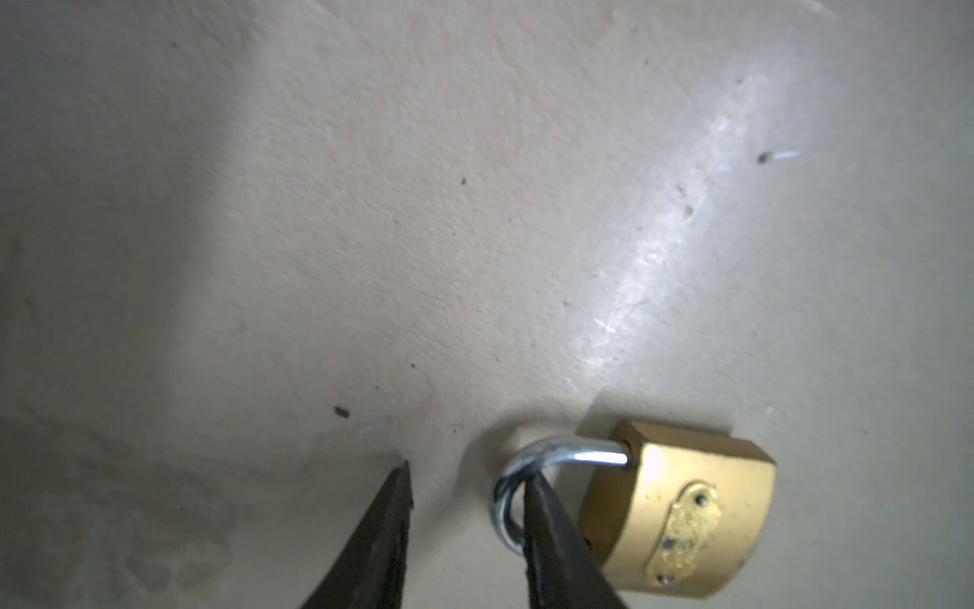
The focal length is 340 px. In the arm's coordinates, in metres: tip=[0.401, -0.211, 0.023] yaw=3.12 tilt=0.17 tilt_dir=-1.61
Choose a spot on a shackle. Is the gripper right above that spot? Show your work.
Shackle: at (574, 455)
Spot straight below the gripper: (464, 471)
Offset right in the picture ≈ 0.028 m
Offset up in the picture ≈ 0.015 m
Picture right, in the arm's axes = (cos(yaw), sin(yaw)) = (cos(3.12), sin(3.12)) = (-1.000, 0.022)
Picture up, in the arm's axes = (-sin(yaw), cos(yaw)) = (-0.022, -1.000)
Move = offset right · picture right + offset up · picture up = 0.028 · (-1.000, 0.022) + 0.015 · (-0.022, -1.000) = (-0.028, -0.014) m
Goal = tip + move = (0.401, -0.211) + (-0.028, -0.014) = (0.373, -0.225) m
Length of the move = √((-0.028)² + (-0.014)²) = 0.031 m
Lined up (within 0.02 m)? 0.031 ≥ 0.02, so no
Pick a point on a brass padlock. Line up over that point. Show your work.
Brass padlock: at (681, 506)
Spot straight below the gripper: (464, 471)
Offset right in the picture ≈ 0.055 m
Offset up in the picture ≈ 0.003 m
Picture right, in the arm's axes = (cos(yaw), sin(yaw)) = (cos(3.12), sin(3.12)) = (-1.000, 0.022)
Picture up, in the arm's axes = (-sin(yaw), cos(yaw)) = (-0.022, -1.000)
Move = offset right · picture right + offset up · picture up = 0.055 · (-1.000, 0.022) + 0.003 · (-0.022, -1.000) = (-0.055, -0.002) m
Goal = tip + move = (0.401, -0.211) + (-0.055, -0.002) = (0.346, -0.213) m
Length of the move = √((-0.055)² + (-0.002)²) = 0.055 m
Lined up before the move (within 0.02 m)? 0.055 ≥ 0.02, so no
